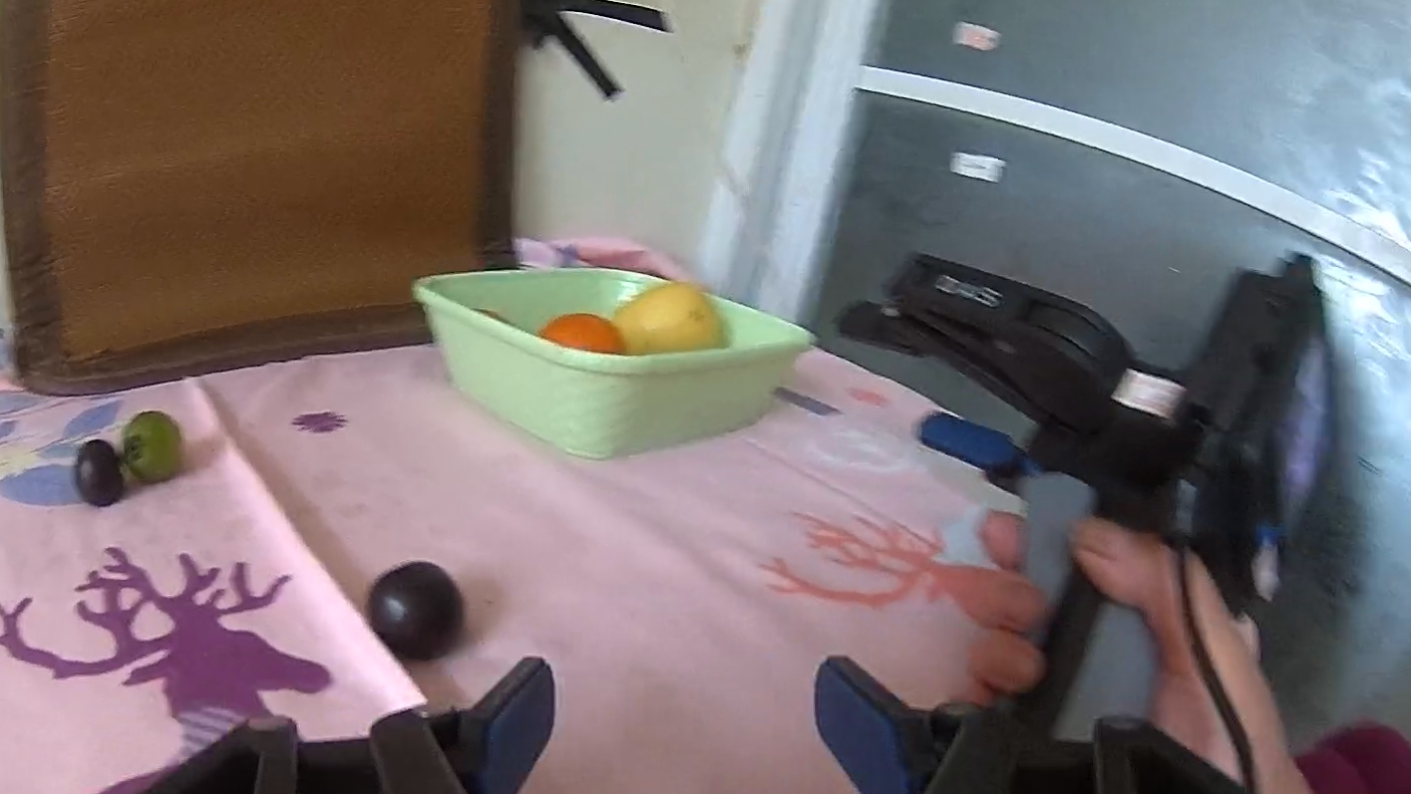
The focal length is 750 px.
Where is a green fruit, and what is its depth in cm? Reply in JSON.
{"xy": [150, 446], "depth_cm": 23.3}
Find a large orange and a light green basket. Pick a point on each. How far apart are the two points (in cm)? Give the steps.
Large orange: pixel (585, 332), depth ~ 31.4 cm
Light green basket: pixel (596, 405), depth ~ 31.1 cm
Difference in the image plane ~ 3.2 cm
Depth difference = 31.4 - 31.1 = 0.3 cm
Total distance = sqrt(difference in the image plane**2 + depth difference**2) = sqrt(3.2**2 + 0.3**2) = 3.2 cm
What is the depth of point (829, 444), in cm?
40.5
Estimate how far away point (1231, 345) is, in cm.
16.1
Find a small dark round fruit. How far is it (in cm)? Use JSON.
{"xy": [417, 608], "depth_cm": 19.3}
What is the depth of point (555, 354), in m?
0.296
